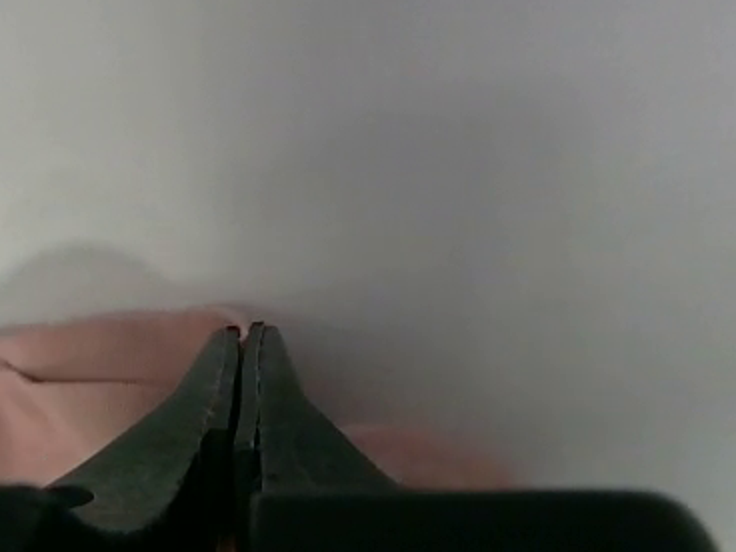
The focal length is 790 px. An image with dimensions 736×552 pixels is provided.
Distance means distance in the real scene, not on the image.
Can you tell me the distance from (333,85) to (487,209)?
0.037 metres

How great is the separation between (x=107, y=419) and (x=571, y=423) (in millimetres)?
97

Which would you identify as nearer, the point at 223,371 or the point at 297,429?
the point at 297,429

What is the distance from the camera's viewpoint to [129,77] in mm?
162

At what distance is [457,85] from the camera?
139mm

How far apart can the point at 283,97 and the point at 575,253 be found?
0.061 meters

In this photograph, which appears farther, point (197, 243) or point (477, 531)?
point (197, 243)

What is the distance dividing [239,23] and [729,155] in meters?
0.089

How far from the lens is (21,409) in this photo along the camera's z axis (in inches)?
7.02

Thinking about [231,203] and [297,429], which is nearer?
[297,429]

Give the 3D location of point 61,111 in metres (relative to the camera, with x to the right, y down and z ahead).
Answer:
(-0.069, -0.037, 0.170)

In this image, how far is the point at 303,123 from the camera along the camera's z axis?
0.150m

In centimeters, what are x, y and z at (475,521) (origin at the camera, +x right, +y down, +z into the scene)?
(0.4, 1.0, 3.4)

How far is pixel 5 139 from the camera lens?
6.96 inches

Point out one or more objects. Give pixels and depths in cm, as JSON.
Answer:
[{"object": "pink fabric", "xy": [35, 387], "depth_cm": 17.5}]

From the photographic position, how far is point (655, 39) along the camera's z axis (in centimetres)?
12.7

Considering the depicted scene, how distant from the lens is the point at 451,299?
0.147 meters

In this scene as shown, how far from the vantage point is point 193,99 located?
0.157m
